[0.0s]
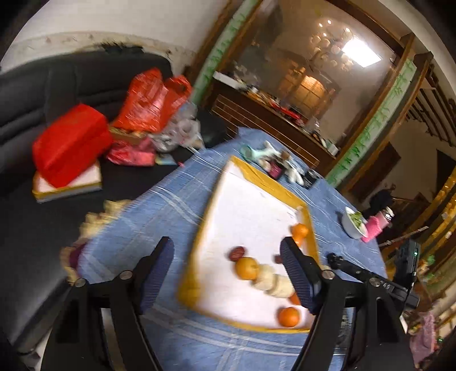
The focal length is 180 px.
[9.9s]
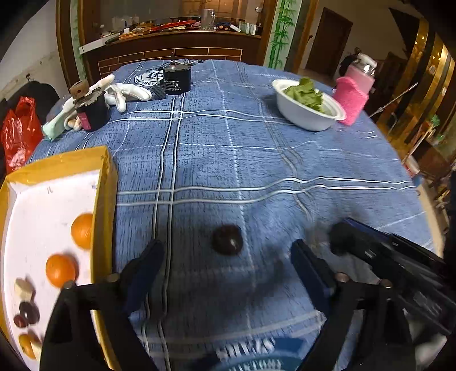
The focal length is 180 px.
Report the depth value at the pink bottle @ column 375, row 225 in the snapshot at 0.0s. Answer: Roughly 0.531m
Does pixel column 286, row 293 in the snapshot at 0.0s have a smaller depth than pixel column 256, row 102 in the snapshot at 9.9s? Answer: Yep
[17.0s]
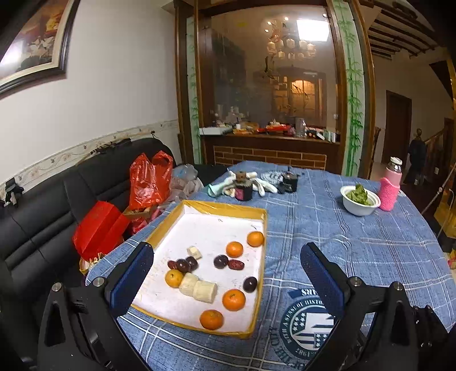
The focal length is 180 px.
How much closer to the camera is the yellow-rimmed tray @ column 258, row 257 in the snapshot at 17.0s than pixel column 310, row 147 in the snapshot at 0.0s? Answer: 0.897m
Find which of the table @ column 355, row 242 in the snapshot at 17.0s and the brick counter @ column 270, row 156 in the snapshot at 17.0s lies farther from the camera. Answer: The brick counter
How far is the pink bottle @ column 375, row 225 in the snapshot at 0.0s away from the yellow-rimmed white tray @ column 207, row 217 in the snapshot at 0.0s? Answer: Roughly 0.729m
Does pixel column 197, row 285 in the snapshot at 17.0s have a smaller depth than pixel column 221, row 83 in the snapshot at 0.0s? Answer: Yep
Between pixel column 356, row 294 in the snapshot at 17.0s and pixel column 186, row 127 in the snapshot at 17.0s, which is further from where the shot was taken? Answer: Pixel column 186, row 127 in the snapshot at 17.0s
